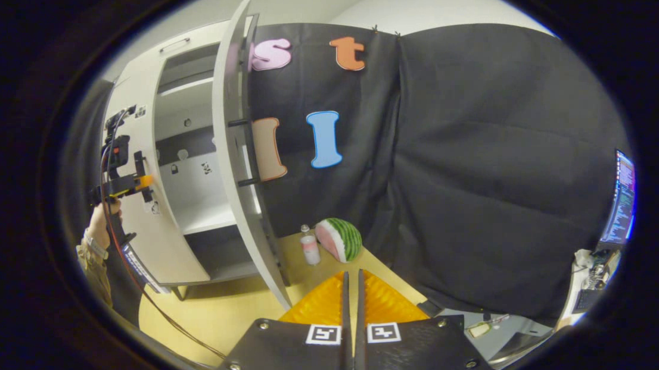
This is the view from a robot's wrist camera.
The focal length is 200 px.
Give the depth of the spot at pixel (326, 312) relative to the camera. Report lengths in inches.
3.3
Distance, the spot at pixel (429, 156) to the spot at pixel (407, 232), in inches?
20.2
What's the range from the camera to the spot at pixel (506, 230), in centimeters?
48.7
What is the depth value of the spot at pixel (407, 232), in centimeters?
98.2
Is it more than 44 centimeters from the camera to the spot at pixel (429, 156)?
Yes.
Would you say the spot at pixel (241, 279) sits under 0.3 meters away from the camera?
No.
